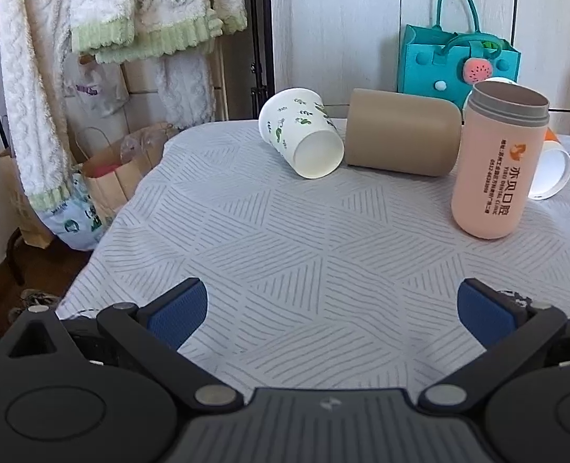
* **table position in the image:** (323, 244)
* **Euclidean the spot at pixel (333, 318)–the tan cup at (402, 132) (centimeters):** 18.5
* **the spot at pixel (142, 216) distance to camera (centimeters):** 32.1
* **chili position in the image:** Not in frame
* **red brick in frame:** No
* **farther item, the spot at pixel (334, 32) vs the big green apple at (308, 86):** Big green apple not found
